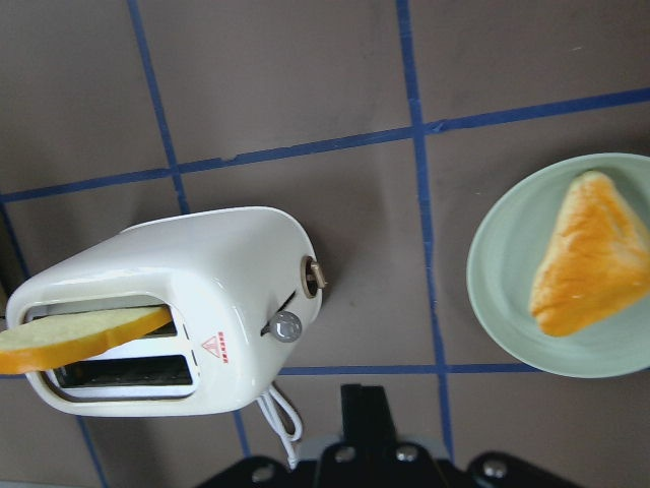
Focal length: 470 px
Prompt: Which is nearer to us in this shot, point (546, 305) or point (94, 133)? Tell me briefly.
Response: point (546, 305)

Prompt: What distance is there between point (439, 296) and point (176, 150) in centimetres? Tell me briefly.
Response: 29.8 centimetres

Prompt: Of the two, point (78, 401) and point (54, 161), which is closest to the camera? Tell me briefly.
Response: That would be point (78, 401).

Prompt: Point (165, 232): more than 20 centimetres from the lens or not? Answer yes or no.
Response: yes

Prompt: Taking 30 centimetres as the threshold, is point (176, 150) beyond it from the camera? Answer yes or no.
Response: yes

